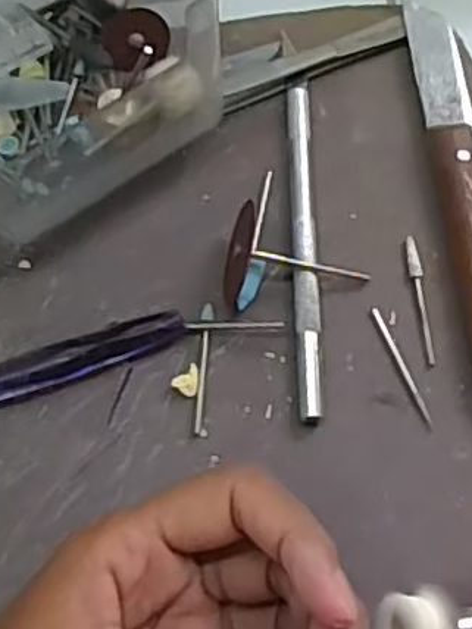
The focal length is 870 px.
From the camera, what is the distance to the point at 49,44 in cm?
29.3

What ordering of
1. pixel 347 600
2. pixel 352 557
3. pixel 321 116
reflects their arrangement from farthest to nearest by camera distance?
pixel 321 116, pixel 352 557, pixel 347 600

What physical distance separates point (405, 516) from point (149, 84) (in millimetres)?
162

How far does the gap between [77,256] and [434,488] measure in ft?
0.46

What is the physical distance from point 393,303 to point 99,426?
0.10m

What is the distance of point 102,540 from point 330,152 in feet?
0.50

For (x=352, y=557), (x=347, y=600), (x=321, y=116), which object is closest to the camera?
(x=347, y=600)

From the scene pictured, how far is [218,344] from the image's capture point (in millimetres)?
289

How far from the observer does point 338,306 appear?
288 millimetres

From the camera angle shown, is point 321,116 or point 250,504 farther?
point 321,116

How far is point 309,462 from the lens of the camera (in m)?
0.28

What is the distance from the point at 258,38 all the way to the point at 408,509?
0.17 meters

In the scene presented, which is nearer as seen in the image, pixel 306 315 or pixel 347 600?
pixel 347 600

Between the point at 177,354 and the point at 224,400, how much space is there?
0.02m

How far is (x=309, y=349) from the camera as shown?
28.1cm

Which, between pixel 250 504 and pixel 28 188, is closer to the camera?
pixel 250 504

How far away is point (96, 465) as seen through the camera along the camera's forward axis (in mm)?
281

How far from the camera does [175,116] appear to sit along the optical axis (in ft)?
0.94

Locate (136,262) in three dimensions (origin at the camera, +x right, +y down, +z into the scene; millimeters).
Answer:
(-34, -18, 298)

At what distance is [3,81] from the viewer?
11.60 inches

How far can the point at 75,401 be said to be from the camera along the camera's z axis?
28.6 centimetres

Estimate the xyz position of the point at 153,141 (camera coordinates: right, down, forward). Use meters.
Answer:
(-0.027, -0.058, 0.290)

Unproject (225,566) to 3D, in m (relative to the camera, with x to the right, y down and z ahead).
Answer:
(-0.003, 0.068, 0.241)
